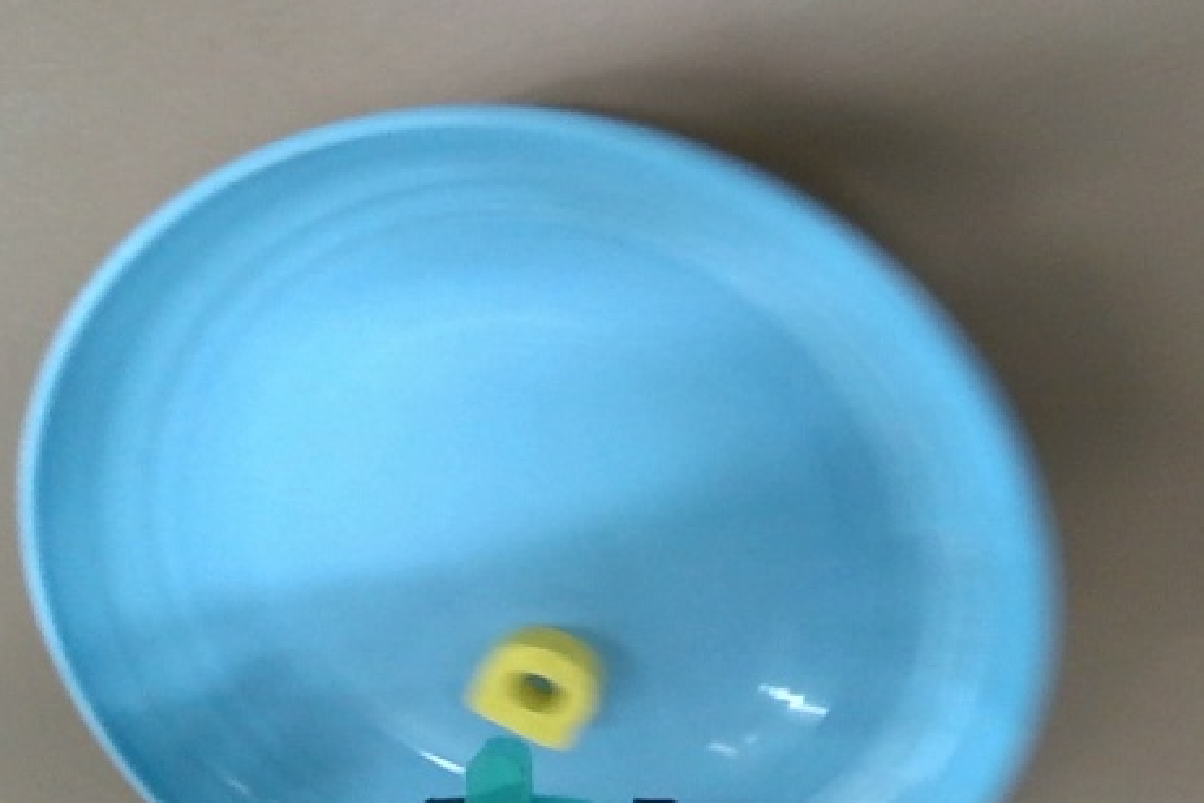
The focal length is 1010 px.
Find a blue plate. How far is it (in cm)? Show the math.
Pixel: (441, 379)
Opposite edges: (22, 477), (1051, 561)
Size in the image = sqrt((1051 - 22)^2 + (561 - 477)^2) = 1032 px
Physical size ≈ 18.9 cm
Depth = focal length * physical size / size in the image = 1010 * 18.9 / 1032 = 18.5 cm
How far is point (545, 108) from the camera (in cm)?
17.6
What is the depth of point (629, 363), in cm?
18.7
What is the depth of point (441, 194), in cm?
17.3
